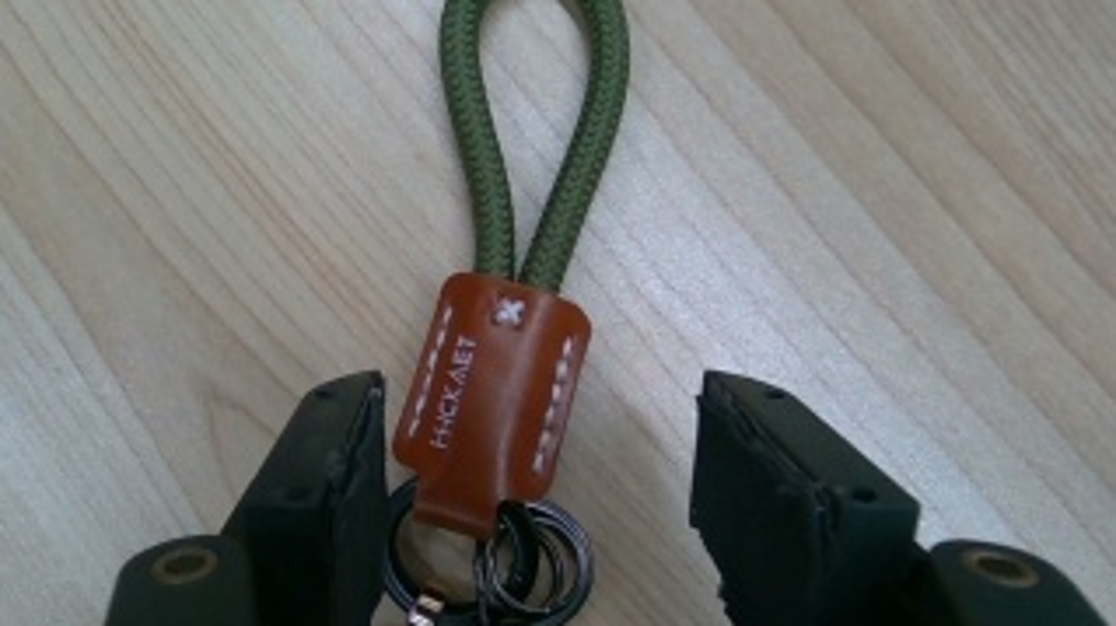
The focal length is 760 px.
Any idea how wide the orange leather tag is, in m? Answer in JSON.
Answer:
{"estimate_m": 0.024}
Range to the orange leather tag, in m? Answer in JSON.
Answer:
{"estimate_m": 0.117}
